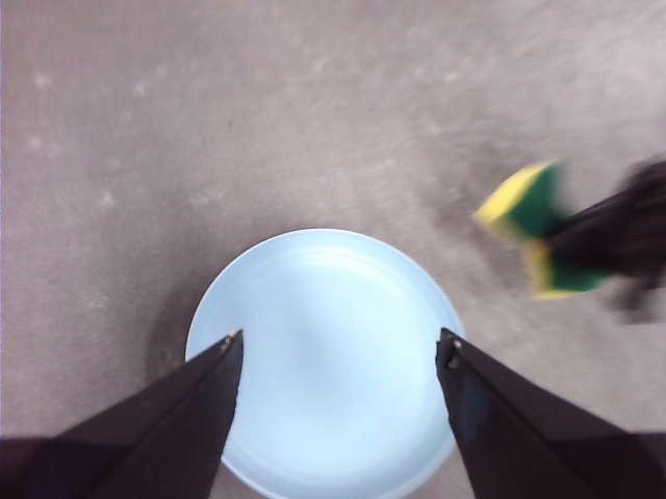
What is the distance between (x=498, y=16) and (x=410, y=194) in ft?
1.16

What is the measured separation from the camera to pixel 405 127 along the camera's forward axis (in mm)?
501

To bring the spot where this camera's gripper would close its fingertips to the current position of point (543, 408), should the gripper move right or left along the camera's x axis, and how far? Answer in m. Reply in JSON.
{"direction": "right", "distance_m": 0.037}

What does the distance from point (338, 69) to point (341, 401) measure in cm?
36.1

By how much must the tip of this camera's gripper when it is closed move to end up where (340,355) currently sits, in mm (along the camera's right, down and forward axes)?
(0, 52, 222)

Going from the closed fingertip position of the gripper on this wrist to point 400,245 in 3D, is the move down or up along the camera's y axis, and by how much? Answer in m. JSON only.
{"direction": "up", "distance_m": 0.031}

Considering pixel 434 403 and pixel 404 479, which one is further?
pixel 434 403

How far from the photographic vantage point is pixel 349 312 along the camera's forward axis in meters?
0.37

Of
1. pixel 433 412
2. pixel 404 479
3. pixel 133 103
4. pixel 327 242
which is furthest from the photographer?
pixel 133 103

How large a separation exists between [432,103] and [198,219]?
0.29 metres

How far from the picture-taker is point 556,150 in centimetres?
53.2

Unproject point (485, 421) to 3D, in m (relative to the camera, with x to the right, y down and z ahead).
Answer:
(0.031, 0.036, 0.101)

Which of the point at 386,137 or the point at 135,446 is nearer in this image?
the point at 135,446

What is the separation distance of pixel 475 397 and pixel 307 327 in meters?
0.26

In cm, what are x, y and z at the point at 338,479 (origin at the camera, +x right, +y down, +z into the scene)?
(-0.2, 14.9, 30.9)

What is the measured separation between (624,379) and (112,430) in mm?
432

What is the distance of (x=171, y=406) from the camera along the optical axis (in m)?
0.09

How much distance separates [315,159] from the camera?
0.45 metres

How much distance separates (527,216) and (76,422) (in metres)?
0.32

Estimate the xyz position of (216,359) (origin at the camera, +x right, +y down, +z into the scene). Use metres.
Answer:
(-0.029, 0.025, 0.110)

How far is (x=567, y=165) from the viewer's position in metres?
0.52

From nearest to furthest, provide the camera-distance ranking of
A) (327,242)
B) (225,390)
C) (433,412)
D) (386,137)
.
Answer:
(225,390) < (433,412) < (327,242) < (386,137)

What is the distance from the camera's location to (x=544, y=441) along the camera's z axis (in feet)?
0.26

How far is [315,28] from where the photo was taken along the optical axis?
21.62 inches

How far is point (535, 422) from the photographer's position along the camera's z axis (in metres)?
0.08

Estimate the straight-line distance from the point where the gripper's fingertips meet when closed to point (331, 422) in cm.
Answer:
21.8
